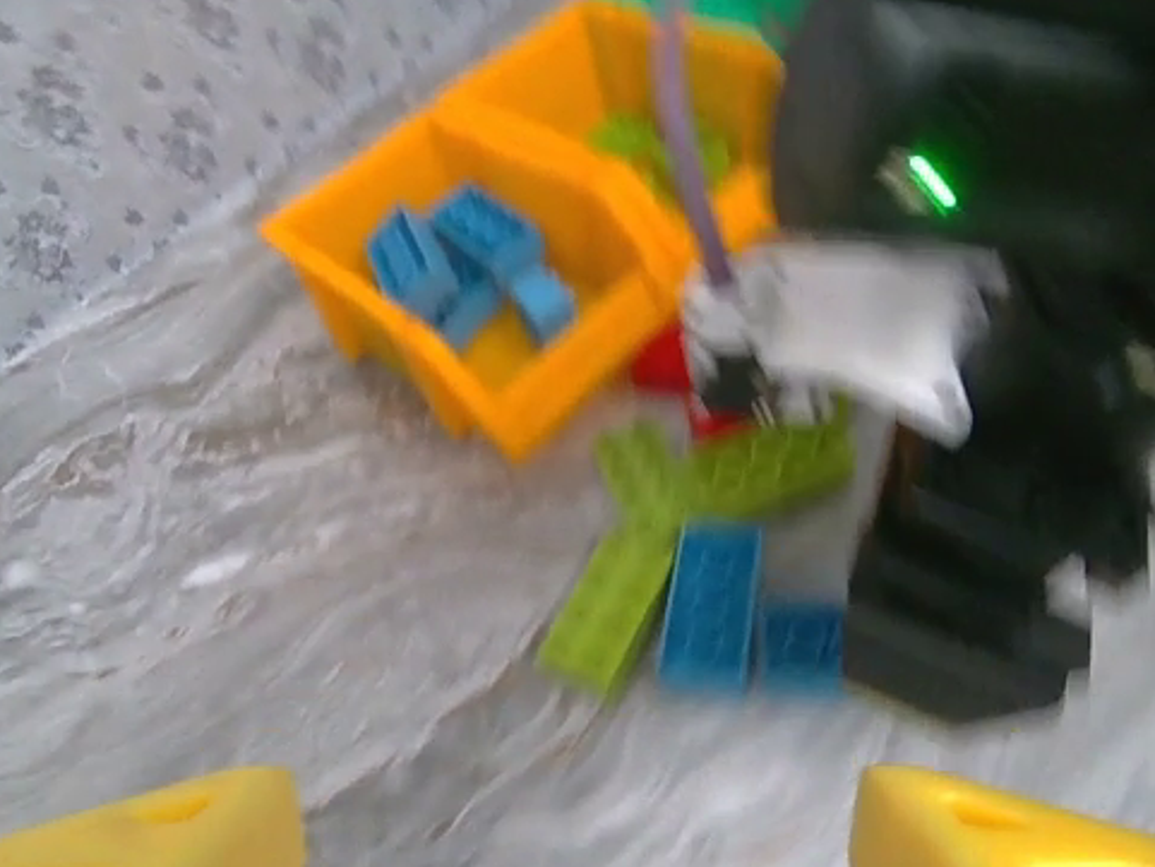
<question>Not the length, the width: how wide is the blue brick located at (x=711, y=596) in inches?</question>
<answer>1.3 inches</answer>
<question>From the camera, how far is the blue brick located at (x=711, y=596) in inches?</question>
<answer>14.1 inches</answer>
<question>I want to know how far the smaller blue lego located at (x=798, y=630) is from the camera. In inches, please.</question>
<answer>13.5 inches</answer>
